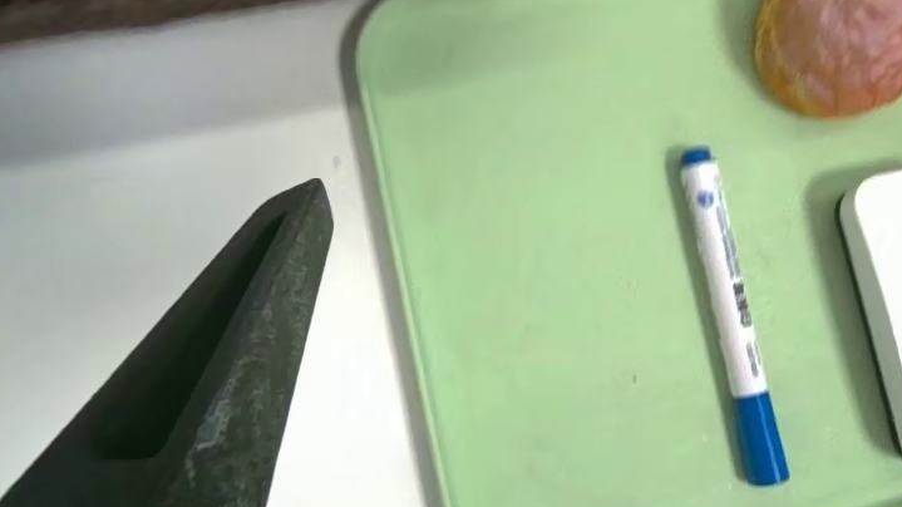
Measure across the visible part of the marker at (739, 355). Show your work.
Actual size ≈ 14.4 cm
Edges: (692, 150), (770, 485)
Size in pixels = √((770 - 692)² + (485 - 150)²) = 344 px
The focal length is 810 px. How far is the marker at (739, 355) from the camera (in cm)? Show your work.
Distance = focal length · actual size / size in pixels = 810 · 14.4 / 344 = 33.9 cm
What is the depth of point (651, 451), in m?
0.341
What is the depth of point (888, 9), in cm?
32.6
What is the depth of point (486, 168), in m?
0.346
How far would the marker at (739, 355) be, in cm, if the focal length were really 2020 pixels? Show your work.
Distance = focal length · actual size / size in pixels = 2020 · 14.4 / 344 = 84.6 cm
